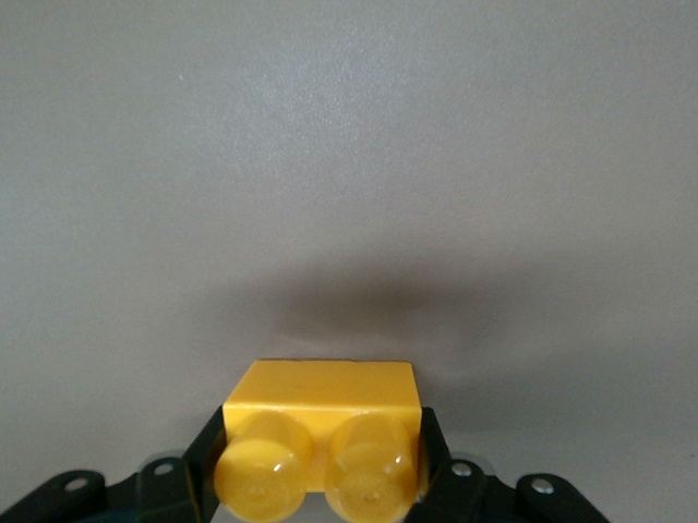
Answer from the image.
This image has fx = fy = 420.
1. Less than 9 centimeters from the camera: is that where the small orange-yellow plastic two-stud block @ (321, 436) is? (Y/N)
N.
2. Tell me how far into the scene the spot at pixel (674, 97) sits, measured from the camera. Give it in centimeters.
Around 14.6 centimeters.
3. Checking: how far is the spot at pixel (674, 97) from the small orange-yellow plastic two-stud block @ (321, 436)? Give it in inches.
Around 6.6 inches.
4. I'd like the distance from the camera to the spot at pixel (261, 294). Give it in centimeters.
Around 16.4 centimeters.
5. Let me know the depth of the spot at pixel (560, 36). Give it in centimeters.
Around 14.5 centimeters.
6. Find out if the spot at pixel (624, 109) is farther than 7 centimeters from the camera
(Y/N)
Y.
